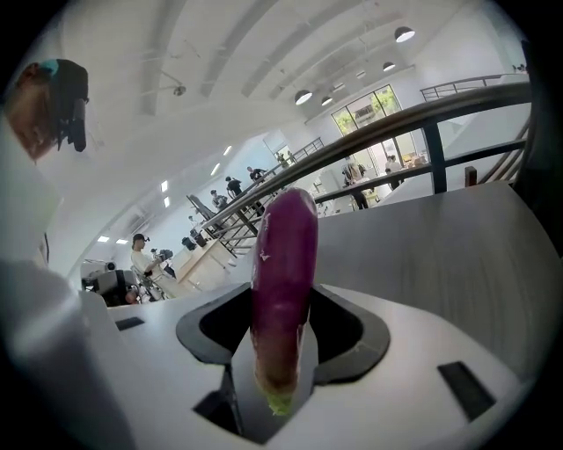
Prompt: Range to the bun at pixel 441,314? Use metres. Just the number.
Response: No bun visible

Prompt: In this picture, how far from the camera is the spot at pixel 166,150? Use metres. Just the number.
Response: 1.96

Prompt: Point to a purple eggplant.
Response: 284,282

